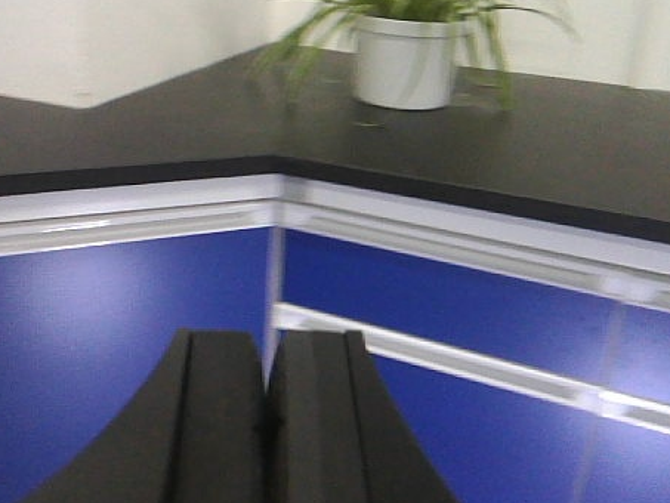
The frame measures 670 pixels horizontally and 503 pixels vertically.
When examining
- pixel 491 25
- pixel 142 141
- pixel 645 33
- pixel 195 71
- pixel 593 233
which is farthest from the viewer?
pixel 645 33

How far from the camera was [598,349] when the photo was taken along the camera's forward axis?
2.813 feet

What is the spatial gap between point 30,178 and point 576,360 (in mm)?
631

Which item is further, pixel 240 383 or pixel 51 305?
pixel 51 305

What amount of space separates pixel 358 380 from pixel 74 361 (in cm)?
83.6

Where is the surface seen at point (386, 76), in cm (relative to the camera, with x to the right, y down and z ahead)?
(7.6, -25.5, 106.0)

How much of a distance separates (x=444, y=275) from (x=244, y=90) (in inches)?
18.10

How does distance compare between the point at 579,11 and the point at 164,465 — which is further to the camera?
the point at 579,11

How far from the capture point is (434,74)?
1061 mm

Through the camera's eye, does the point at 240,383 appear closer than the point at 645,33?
Yes

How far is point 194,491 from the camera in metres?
0.081

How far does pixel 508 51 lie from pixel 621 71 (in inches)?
8.02

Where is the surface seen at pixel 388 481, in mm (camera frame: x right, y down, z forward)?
(6, 25, 83)

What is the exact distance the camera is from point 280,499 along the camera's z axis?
0.263 ft

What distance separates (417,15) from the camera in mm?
1033

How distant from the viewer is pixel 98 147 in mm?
820

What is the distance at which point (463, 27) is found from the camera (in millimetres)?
1056

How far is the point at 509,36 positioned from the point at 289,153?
28.87 inches

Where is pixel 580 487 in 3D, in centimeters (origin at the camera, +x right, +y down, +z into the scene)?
(29.0, 28.0, 93.5)

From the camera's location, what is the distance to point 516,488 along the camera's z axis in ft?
3.153

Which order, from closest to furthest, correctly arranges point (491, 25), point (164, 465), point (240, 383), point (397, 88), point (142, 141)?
point (164, 465) < point (240, 383) < point (142, 141) < point (397, 88) < point (491, 25)

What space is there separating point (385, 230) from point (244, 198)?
17.2 centimetres

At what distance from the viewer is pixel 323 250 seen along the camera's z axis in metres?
0.914
